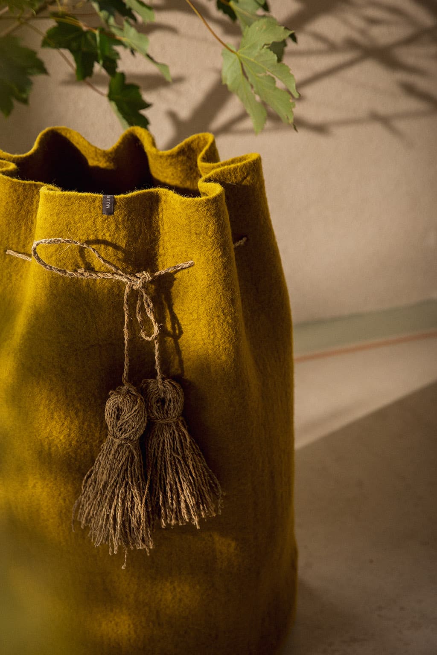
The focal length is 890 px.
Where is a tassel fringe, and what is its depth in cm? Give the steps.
Position in the image: (176, 462)
Edge pixels: (156, 379), (198, 527)
Apparent size = sqrt((198 - 156)**2 + (527 - 379)**2) = 154 px
Physical size ~ 12.8 cm
Distance = focal length * physical size / apparent size = 890 * 12.8 / 154 = 74.0 cm
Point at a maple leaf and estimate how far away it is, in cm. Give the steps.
Position in the image: (260, 73)
Edge pixels: (253, 23), (263, 126)
Apparent size = sqrt((263 - 253)**2 + (126 - 23)**2) = 103 px
Physical size ~ 9.3 cm
Distance = focal length * physical size / apparent size = 890 * 9.3 / 103 = 80.4 cm
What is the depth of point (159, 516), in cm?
74.1
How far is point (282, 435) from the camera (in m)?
0.837
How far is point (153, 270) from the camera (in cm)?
74.2
